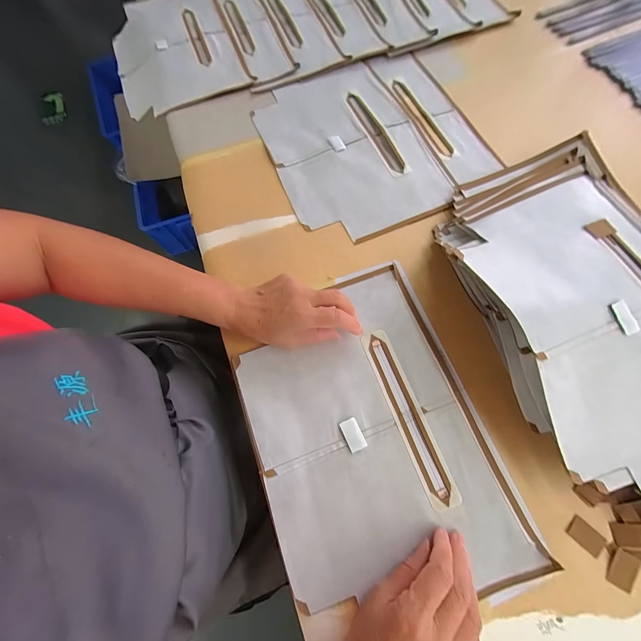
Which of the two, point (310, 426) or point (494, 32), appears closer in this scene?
point (310, 426)

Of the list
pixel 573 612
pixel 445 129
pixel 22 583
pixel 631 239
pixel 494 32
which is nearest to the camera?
pixel 22 583

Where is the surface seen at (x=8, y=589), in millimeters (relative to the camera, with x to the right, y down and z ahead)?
(-144, 124, 131)

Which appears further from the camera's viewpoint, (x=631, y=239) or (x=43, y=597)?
(x=631, y=239)

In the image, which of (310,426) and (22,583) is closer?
(22,583)

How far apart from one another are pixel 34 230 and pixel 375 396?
38.9 cm

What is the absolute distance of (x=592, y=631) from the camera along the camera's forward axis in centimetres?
25.6

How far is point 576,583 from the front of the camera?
0.269 meters

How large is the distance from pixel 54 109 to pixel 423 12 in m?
1.887

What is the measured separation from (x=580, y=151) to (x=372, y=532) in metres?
0.541

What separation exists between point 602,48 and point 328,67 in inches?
18.33

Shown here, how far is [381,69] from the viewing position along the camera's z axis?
510mm

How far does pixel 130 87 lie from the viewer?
0.526 metres

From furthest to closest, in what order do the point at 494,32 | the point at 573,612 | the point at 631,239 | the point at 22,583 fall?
the point at 494,32
the point at 631,239
the point at 573,612
the point at 22,583

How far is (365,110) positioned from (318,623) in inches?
25.99

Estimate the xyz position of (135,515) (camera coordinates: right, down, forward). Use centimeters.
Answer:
(-13.0, 13.7, 19.9)

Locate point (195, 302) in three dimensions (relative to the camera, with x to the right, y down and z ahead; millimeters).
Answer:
(-139, -20, 315)

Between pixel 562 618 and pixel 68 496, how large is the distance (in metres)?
0.422

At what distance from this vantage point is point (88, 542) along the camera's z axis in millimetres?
169

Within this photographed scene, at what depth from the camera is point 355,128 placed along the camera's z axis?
1.470 ft

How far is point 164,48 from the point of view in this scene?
0.516 m

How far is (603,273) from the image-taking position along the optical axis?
29.2 centimetres

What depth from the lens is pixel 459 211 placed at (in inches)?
15.28
